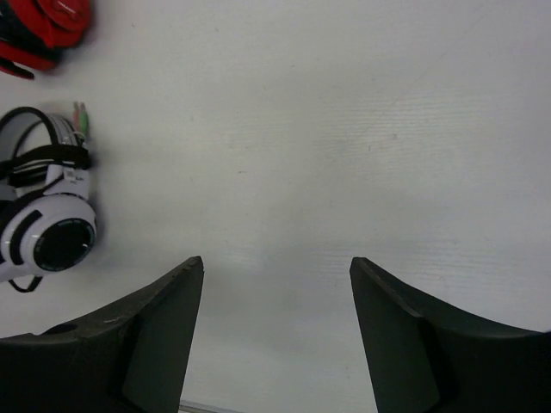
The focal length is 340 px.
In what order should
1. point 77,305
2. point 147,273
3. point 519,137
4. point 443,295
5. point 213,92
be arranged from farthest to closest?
point 77,305 → point 147,273 → point 213,92 → point 443,295 → point 519,137

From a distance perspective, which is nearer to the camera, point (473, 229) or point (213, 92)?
point (473, 229)

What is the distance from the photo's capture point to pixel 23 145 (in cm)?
44.7

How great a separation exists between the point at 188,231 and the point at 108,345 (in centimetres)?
31.8

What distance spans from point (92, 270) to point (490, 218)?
0.449m

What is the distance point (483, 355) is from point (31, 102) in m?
0.546

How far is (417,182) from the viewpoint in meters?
0.296

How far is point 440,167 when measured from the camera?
11.36 inches

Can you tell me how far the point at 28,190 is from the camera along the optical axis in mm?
454

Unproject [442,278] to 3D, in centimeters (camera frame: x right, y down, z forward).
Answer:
(14.4, 6.1, 29.7)

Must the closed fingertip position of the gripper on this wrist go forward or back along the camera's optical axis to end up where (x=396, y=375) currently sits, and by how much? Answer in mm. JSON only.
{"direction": "back", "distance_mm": 55}

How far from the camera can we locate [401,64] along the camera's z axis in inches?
11.39

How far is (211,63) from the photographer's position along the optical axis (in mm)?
347

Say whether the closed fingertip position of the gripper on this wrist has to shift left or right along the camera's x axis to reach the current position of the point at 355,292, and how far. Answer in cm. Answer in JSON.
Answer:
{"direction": "right", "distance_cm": 3.4}

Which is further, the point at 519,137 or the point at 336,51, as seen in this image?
the point at 336,51

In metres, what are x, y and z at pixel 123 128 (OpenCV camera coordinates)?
(-0.182, -0.094, 0.392)

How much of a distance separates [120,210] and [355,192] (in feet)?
0.915

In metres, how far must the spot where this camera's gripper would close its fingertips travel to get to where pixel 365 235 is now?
0.186

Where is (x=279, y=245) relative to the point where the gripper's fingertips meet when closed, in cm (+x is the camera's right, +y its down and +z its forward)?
(0.2, 1.4, 19.6)

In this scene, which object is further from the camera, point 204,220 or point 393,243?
point 204,220

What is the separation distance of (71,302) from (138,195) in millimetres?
190

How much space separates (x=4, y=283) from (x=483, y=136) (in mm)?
633

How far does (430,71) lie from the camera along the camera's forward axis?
28.2 cm

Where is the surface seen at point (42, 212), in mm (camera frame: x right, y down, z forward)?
(-246, 4, 347)

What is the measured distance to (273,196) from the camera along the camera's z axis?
13.41 inches

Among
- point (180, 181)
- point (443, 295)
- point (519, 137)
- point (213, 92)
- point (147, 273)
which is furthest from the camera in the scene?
point (147, 273)

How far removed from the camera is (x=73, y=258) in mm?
385
